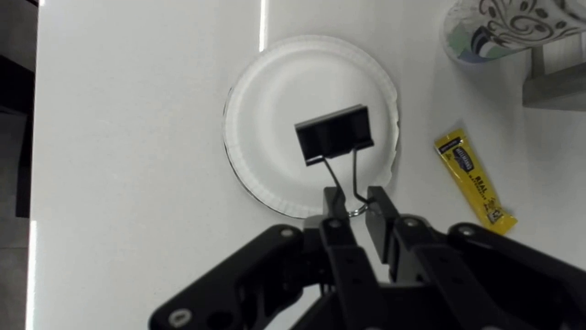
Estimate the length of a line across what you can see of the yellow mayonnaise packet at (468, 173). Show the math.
Real span ≈ 10.8 cm
Edge pixels: (446, 135), (505, 233)
Apparent span = √((505 − 446)² + (233 − 135)²) = 114 px
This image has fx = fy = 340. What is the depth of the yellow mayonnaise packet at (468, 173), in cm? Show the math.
Distance = focal length × real span / apparent span = 340 × 10.8 / 114 = 32.2 cm
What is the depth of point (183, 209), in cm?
26.7
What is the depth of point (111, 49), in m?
0.26
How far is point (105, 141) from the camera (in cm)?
25.8
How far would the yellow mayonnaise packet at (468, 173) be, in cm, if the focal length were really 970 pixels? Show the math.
Distance = focal length × real span / apparent span = 970 × 10.8 / 114 = 91.9 cm
